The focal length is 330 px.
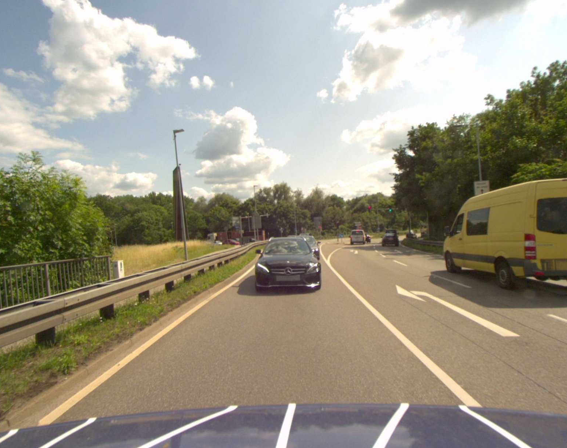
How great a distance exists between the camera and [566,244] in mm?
6477

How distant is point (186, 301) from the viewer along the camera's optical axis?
7.63 metres

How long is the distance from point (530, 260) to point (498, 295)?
1682 millimetres

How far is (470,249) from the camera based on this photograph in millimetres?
10019

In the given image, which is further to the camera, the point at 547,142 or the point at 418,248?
the point at 418,248

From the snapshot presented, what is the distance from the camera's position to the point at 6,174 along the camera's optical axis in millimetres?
7955

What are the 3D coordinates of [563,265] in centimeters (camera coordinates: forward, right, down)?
(648, 565, 84)

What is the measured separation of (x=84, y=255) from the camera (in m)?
9.47

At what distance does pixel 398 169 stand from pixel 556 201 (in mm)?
35839

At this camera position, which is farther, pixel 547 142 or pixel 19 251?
pixel 547 142

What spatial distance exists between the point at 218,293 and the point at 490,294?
7.34 meters

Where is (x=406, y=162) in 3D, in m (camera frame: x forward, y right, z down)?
(38.64, 14.55, -7.02)

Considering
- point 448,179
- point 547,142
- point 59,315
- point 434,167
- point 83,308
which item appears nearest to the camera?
point 59,315

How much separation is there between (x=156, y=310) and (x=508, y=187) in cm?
2419

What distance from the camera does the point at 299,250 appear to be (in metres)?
10.8

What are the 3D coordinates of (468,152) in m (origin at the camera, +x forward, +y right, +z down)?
(26.34, 14.86, -5.62)

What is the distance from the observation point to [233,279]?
1146 cm

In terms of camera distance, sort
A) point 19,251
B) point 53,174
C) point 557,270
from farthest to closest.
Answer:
point 53,174
point 19,251
point 557,270

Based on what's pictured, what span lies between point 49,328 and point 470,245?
10482 mm

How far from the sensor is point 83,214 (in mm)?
9665

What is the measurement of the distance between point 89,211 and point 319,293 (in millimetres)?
7123

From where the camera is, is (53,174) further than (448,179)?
No

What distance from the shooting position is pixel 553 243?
654 cm
